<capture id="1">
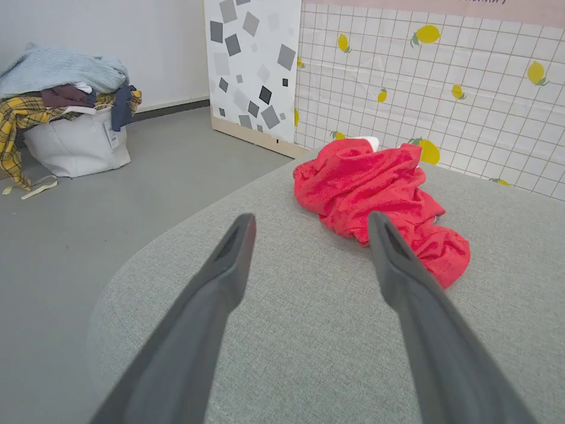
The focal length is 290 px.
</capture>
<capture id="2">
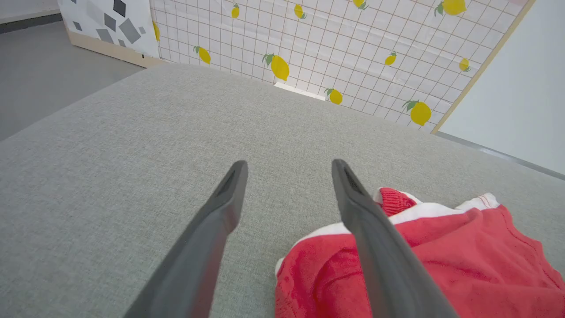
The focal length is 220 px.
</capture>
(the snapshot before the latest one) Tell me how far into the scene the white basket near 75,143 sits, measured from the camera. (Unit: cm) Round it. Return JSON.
{"result_cm": 107}
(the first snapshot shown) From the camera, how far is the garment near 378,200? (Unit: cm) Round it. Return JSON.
{"result_cm": 28}
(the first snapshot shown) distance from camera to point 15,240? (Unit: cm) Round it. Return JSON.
{"result_cm": 86}
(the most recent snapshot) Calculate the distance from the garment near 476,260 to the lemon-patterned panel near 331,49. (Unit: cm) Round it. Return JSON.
{"result_cm": 76}
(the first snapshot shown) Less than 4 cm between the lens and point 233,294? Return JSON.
{"result": false}
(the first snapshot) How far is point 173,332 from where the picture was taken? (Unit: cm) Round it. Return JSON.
{"result_cm": 7}
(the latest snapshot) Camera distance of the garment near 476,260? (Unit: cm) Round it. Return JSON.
{"result_cm": 16}
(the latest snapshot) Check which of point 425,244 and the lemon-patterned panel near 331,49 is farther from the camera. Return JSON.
{"result": "lemon-patterned panel near 331,49"}
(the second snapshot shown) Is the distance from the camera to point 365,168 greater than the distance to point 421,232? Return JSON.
{"result": true}
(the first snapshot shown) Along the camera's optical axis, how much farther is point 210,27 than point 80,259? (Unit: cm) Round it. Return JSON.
{"result_cm": 44}
